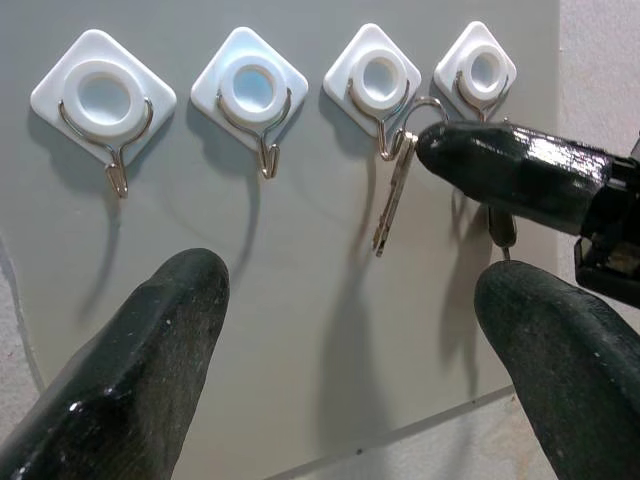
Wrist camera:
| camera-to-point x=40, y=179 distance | 0.153 m |
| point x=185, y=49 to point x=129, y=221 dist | 0.073 m |
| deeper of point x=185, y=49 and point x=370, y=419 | point x=370, y=419 |
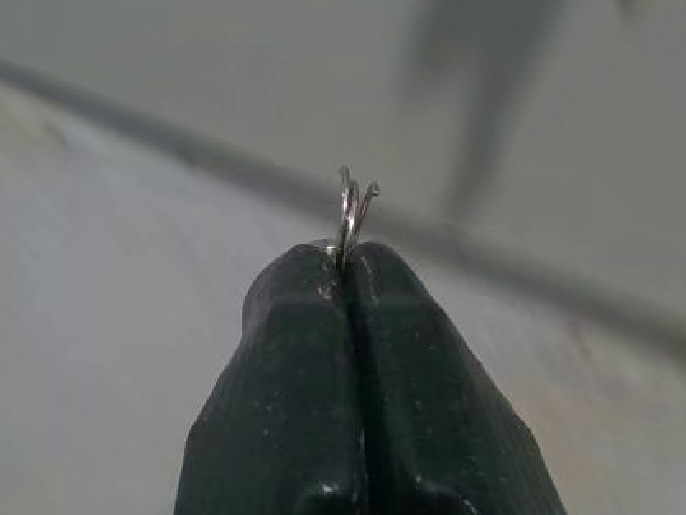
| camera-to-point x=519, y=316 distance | 0.152 m |
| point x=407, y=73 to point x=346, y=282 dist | 0.070 m |
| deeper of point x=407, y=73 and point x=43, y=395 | point x=43, y=395 |
